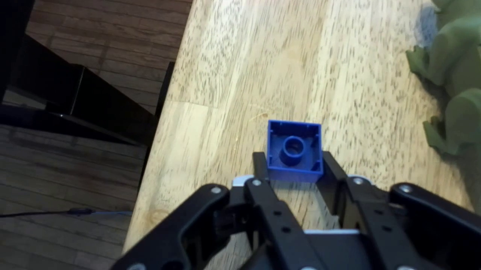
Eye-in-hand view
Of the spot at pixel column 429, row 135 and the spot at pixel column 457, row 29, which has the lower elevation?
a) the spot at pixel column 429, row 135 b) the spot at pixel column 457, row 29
a)
